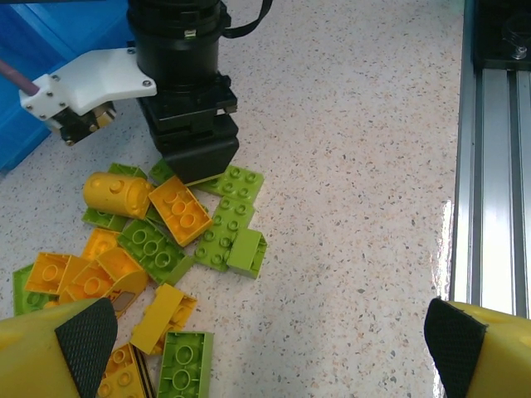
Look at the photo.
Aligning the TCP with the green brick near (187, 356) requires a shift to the left.
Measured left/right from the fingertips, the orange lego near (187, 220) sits 3 in left.
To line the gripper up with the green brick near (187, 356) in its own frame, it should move 2 in left and 5 in down.
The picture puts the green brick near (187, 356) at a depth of 9 in.
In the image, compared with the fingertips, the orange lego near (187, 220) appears higher.
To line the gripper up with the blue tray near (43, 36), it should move 9 in left and 3 in up.
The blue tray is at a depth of 13 in.
